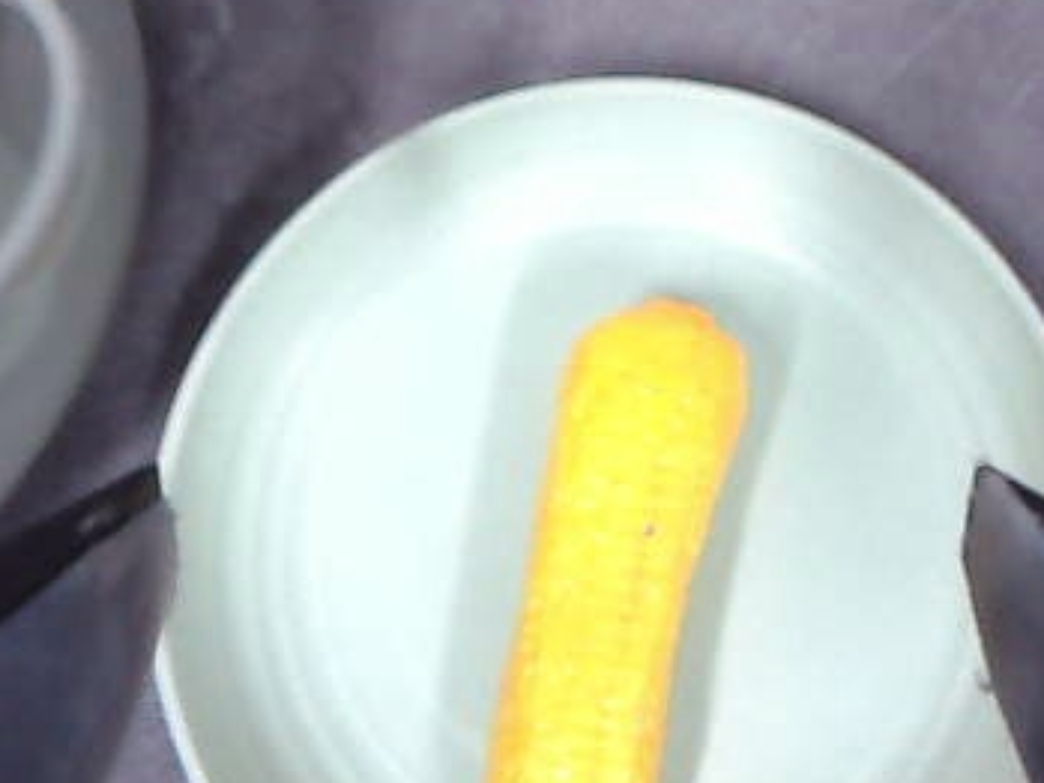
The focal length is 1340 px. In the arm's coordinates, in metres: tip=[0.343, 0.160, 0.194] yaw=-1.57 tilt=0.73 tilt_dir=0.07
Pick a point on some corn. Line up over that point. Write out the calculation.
Corn: pixel (608, 638)
Going straight down, the gripper lands at: (604, 617)
Error right in the picture ≈ 0.001 m
Error up in the picture ≈ -0.004 m
Picture right, in the arm's axes = (cos(yaw), sin(yaw)) = (cos(-1.57), sin(-1.57)) = (0.001, -1.000)
Picture up, in the arm's axes = (-sin(yaw), cos(yaw)) = (1.000, 0.001)
Move = error right · picture right + error up · picture up = 0.001 · (0.001, -1.000) + (-0.004) · (1.000, 0.001) = (-0.004, -0.001) m
Goal = tip + move = (0.343, 0.160) + (-0.004, -0.001) = (0.339, 0.159) m
Distance to move = √((-0.004)² + (-0.001)²) = 0.004 m
Already lined up (within 0.02 m)? 0.004 < 0.02, so yes
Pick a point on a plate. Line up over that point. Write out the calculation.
Plate: pixel (342, 428)
Going straight down, the gripper lands at: (604, 617)
Error right in the picture ≈ -0.062 m
Error up in the picture ≈ 0.045 m
Picture right, in the arm's axes = (cos(yaw), sin(yaw)) = (cos(-1.57), sin(-1.57)) = (0.001, -1.000)
Picture up, in the arm's axes = (-sin(yaw), cos(yaw)) = (1.000, 0.001)
Move = error right · picture right + error up · picture up = -0.062 · (0.001, -1.000) + 0.045 · (1.000, 0.001) = (0.045, 0.062) m
Goal = tip + move = (0.343, 0.160) + (0.045, 0.062) = (0.388, 0.222) m
Distance to move = √(0.045² + 0.062²) = 0.077 m
Already lined up (within 0.02 m)? 0.077 ≥ 0.02, so no
